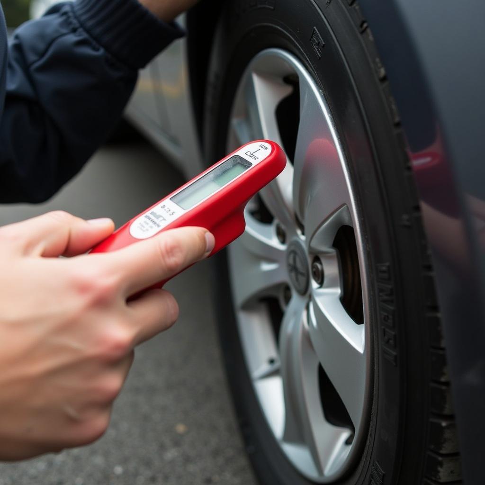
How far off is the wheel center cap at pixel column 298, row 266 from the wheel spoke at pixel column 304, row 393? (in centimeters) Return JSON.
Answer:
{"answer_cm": 12.0}
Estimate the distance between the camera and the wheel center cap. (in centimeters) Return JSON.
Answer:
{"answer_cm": 79.0}
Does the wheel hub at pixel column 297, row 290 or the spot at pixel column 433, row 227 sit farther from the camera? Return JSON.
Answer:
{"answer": "wheel hub at pixel column 297, row 290"}
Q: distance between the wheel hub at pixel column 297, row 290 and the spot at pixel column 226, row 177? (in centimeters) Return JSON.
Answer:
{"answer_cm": 19.8}
